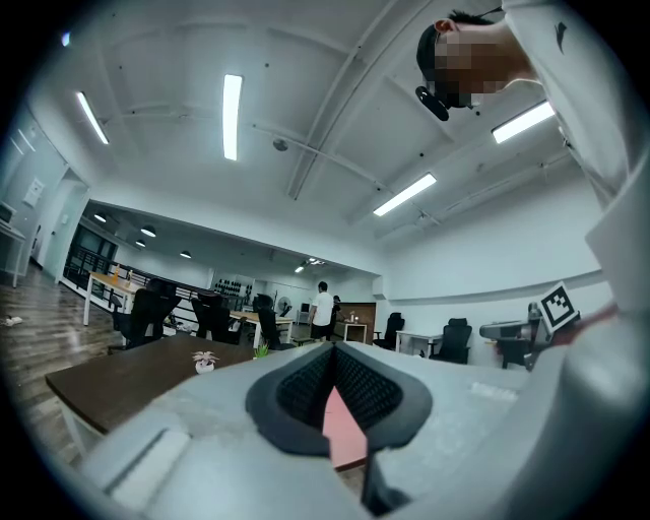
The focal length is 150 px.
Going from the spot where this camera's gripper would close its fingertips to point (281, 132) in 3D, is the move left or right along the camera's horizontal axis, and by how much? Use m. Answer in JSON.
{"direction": "left", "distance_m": 0.734}

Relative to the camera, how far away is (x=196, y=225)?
228.3 cm

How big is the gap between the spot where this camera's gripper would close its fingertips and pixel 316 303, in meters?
3.12

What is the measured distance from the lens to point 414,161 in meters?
2.01

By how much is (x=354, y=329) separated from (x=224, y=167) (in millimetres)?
5533

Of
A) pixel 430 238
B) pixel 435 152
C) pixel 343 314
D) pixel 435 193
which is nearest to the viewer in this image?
pixel 435 152

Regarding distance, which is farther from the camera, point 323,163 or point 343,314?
point 343,314

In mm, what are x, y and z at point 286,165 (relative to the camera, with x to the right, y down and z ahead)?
(-784, -1869, 2528)

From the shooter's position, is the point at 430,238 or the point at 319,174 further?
the point at 430,238

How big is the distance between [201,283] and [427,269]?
19.444ft

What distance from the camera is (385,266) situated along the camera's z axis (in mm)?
3928

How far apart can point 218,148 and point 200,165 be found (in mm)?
667

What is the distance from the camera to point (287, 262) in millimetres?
5000

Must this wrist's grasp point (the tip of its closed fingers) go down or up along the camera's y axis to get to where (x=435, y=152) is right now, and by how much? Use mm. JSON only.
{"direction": "up", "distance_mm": 1721}

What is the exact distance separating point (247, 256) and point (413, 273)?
4613 millimetres

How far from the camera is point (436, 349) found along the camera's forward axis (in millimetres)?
2176

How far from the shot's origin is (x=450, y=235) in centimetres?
249.8

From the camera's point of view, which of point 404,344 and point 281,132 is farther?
point 404,344

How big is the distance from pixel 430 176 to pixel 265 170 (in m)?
2.88

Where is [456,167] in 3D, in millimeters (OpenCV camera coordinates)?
(1974, -1507, 1714)

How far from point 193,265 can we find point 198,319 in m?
3.48

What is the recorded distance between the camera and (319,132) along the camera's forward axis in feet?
6.05

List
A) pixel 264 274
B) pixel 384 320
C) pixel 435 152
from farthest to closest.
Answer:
1. pixel 264 274
2. pixel 384 320
3. pixel 435 152

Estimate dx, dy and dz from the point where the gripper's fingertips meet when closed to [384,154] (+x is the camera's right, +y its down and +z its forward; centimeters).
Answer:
(87.2, -178.8, 193.0)

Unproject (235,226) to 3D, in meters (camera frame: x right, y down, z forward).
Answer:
(-1.751, -0.701, 2.565)

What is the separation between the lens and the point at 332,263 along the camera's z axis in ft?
11.28

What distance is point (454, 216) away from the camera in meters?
2.46
